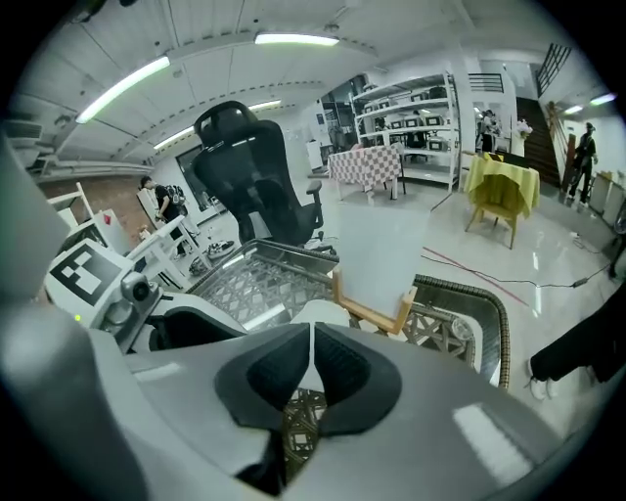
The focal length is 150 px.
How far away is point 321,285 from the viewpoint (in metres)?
0.273

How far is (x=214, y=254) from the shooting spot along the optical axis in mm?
1827

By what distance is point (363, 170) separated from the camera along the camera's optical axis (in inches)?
61.44

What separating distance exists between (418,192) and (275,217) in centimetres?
244.0

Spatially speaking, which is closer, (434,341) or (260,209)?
(434,341)

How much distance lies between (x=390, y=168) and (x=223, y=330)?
87.13 inches

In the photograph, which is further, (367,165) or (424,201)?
(424,201)

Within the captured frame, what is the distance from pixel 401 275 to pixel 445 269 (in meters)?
1.167

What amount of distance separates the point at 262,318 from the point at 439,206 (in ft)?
7.554

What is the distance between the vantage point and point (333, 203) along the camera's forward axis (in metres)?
2.426

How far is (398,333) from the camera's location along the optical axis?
0.152 meters

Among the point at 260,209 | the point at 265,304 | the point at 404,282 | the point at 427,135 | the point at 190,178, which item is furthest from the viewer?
the point at 190,178

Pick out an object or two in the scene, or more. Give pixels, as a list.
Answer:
- lid (311, 316)

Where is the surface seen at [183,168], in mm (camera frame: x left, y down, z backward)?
(4250, -2720, -3585)

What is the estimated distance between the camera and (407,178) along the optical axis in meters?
2.589

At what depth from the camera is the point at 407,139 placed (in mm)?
2798

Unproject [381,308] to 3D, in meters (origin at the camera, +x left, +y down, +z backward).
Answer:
(-0.085, 0.070, -0.162)

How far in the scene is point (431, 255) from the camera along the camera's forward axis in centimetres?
100.6
